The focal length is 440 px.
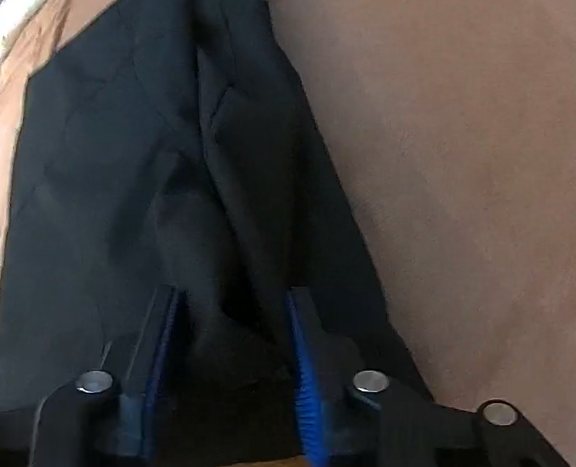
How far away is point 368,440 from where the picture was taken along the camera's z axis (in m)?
0.07

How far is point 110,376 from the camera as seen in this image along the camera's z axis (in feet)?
0.26

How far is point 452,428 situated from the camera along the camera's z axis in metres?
0.07

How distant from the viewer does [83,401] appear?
70mm

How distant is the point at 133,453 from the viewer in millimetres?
65

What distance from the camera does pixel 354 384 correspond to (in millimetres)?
82

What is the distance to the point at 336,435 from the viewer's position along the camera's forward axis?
0.07 meters

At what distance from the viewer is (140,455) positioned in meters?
0.07
